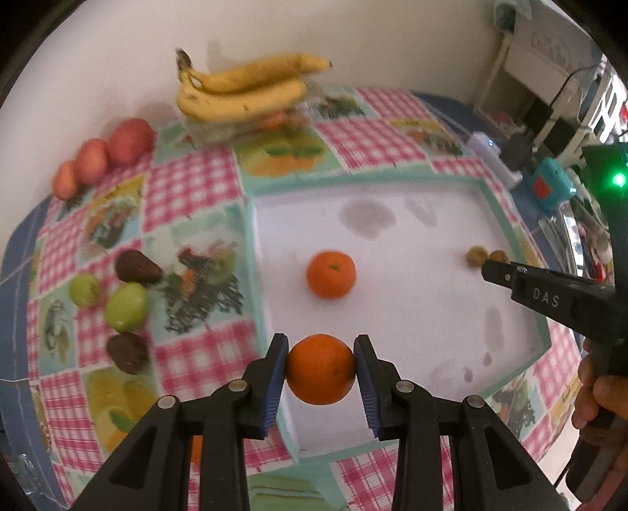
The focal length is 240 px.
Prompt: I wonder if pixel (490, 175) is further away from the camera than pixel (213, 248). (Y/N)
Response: Y

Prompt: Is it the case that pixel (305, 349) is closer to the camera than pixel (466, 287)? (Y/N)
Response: Y

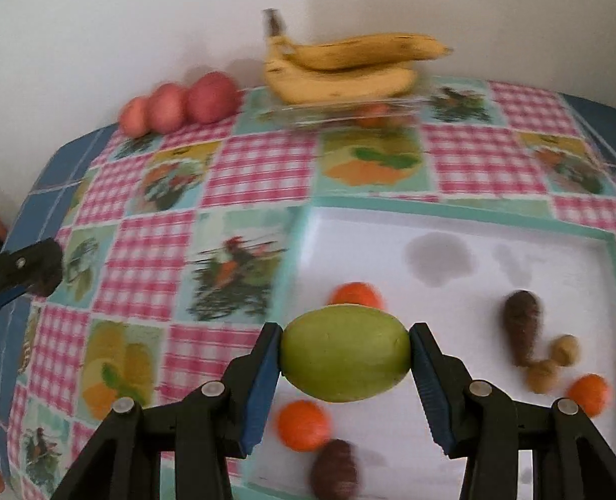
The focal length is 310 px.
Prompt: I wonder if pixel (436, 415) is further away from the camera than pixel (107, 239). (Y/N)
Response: N

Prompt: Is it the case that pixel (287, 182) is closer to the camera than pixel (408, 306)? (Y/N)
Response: N

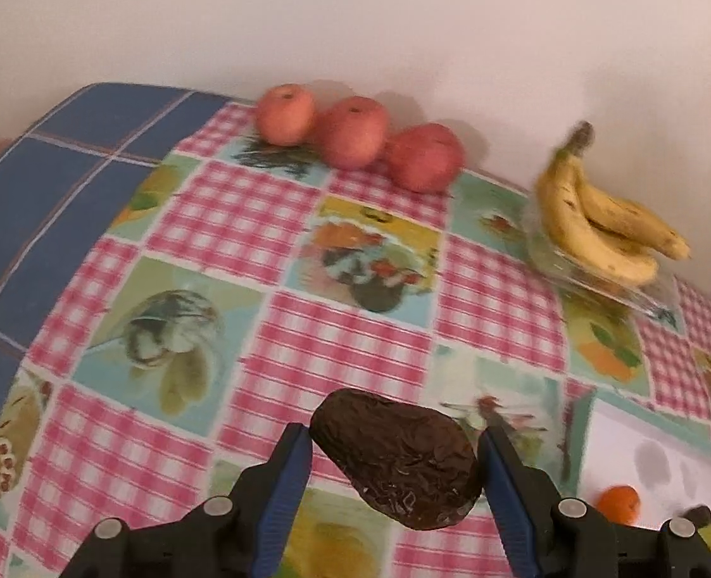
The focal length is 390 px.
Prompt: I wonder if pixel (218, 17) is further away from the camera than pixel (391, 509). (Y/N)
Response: Y

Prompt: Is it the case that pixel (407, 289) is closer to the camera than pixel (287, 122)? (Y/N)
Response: Y

